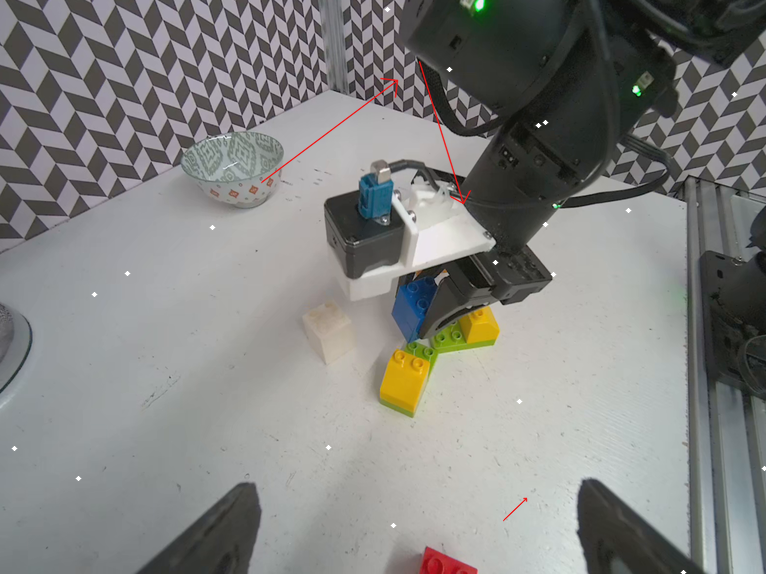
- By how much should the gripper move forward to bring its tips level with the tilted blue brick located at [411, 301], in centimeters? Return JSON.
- {"value_cm": 17.5}
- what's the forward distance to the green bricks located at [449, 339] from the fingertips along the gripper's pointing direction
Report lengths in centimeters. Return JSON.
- {"value_cm": 19.8}
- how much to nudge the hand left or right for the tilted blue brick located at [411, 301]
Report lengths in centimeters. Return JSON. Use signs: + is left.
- {"left_cm": -1.1}
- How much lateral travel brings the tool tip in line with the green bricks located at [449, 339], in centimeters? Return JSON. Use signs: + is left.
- {"left_cm": -4.9}
